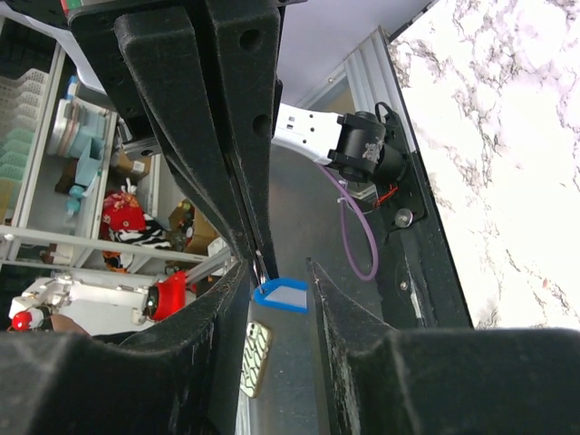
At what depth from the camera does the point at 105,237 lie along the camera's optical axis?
2.004 meters

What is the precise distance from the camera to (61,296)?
2.914ft

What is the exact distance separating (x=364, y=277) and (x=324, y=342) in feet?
1.700

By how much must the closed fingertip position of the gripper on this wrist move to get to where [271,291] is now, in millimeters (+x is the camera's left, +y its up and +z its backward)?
(4, -13, -14)

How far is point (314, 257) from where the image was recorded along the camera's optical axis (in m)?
0.684

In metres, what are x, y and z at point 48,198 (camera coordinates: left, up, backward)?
(1.476, 0.129, -2.129)

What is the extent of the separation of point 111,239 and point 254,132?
2125 mm

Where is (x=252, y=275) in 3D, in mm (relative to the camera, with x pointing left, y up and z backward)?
(18, -26, -165)

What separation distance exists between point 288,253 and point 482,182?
40.1 cm

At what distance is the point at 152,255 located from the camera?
2.033 m

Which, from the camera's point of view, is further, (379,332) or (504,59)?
(504,59)

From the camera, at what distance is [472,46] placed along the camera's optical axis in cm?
51.4

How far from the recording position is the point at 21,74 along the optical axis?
6.869ft

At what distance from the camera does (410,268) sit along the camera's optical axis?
1.709 ft

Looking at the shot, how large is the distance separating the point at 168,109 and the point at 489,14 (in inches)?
22.18

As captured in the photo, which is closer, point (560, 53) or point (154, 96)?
point (154, 96)

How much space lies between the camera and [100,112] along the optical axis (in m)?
2.160

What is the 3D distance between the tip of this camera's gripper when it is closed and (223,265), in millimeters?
813

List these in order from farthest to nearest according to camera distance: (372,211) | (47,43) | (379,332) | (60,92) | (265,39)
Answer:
(47,43) > (60,92) > (372,211) > (265,39) > (379,332)

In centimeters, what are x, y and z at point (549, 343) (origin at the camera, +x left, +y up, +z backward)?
(-2.4, -1.2, -3.3)

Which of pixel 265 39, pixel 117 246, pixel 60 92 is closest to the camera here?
pixel 265 39

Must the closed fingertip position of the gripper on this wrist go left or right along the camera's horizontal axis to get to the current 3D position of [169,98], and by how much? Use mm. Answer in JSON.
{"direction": "left", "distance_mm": 34}

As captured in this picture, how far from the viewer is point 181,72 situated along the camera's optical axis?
111 mm

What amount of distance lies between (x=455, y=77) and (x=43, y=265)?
2248 millimetres

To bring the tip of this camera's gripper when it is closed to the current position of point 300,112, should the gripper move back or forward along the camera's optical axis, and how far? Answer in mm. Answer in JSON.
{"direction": "forward", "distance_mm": 319}

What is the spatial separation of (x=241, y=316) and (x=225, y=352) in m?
0.027

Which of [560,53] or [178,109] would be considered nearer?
[178,109]
